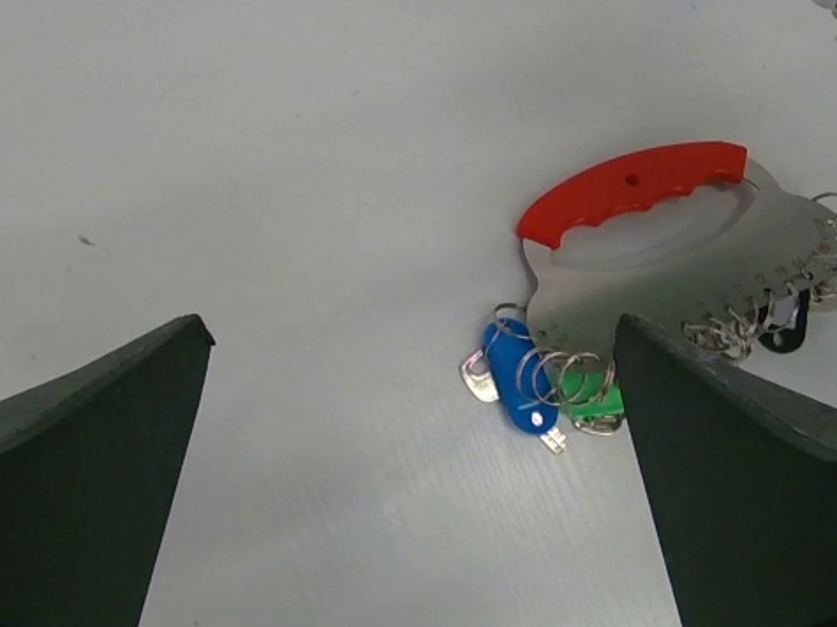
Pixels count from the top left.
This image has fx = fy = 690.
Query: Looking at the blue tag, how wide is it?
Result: 2.0cm
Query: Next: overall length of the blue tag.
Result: 4.7cm
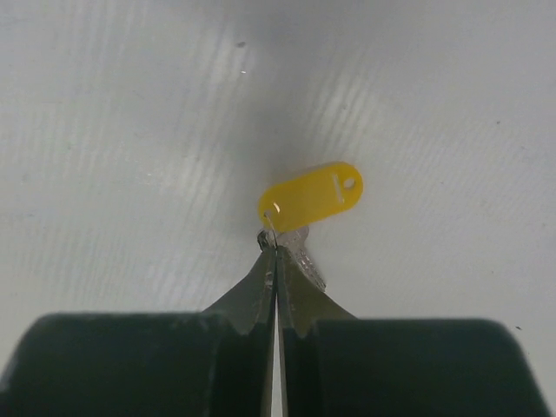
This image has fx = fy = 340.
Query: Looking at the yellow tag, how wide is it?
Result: 2.2cm
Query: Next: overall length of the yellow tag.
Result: 4.9cm
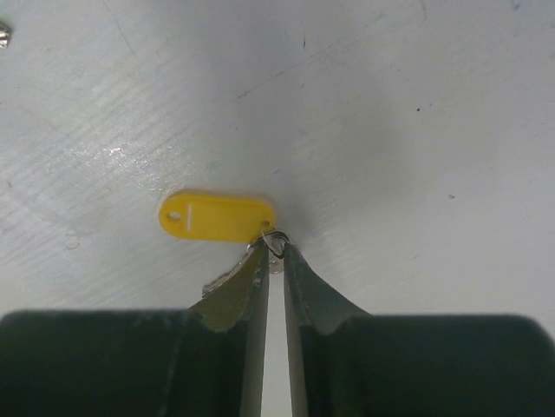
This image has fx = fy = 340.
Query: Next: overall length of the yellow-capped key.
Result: 4.9cm
